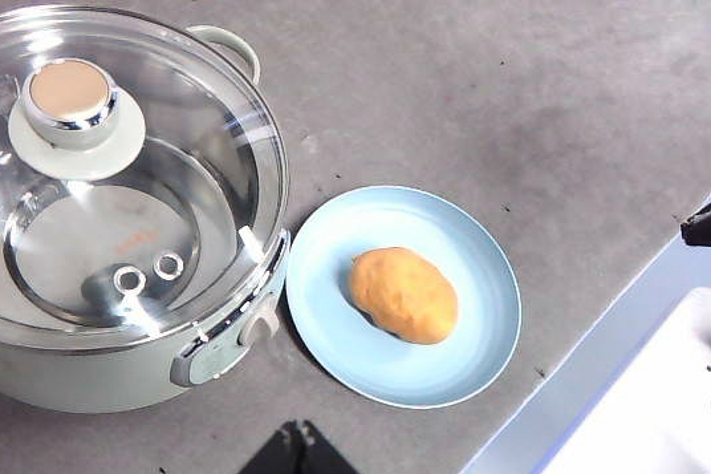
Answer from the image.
**If this photo were rotated 180 degrees, which would then sit nearer the bottom edge, the sage-green steamer @ (61, 379) or the orange-brown potato @ (403, 294)?**
the orange-brown potato

**To close the gap between the orange-brown potato @ (403, 294) and the sage-green steamer @ (61, 379) by moving only the sage-green steamer @ (61, 379), which way should the arm slide it in the image, left or right?**
right

**In a horizontally mirrored copy of this shot, the sage-green steamer @ (61, 379) sits on which side of the orange-brown potato @ (403, 294), left or right?**
right

**If the orange-brown potato @ (403, 294) and the light-blue plate @ (487, 353) were moved into a crowded drawer, which would need the larger clear patch, the orange-brown potato @ (403, 294) or the light-blue plate @ (487, 353)?**
the light-blue plate

